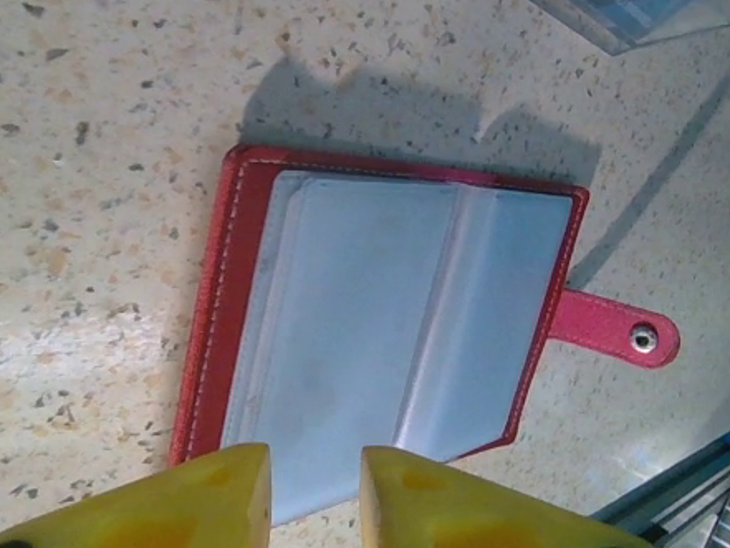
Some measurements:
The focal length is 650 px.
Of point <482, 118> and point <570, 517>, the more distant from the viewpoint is point <482, 118>.
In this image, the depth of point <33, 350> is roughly 5 inches.
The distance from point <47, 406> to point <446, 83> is 5 inches.
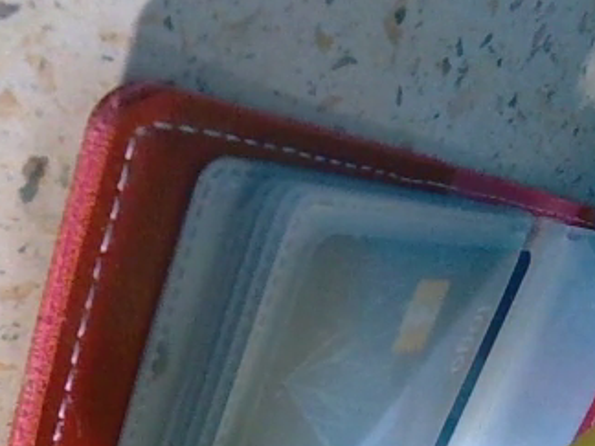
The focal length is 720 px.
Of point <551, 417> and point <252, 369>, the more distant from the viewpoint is point <551, 417>.
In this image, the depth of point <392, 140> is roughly 4 inches.
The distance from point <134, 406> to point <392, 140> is 2 inches.
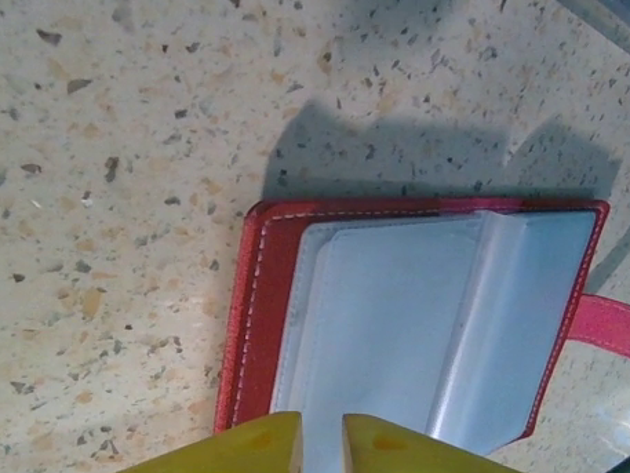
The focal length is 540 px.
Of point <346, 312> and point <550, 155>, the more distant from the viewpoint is point <550, 155>.
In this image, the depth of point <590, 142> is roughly 7 inches.
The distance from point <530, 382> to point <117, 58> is 7 inches.
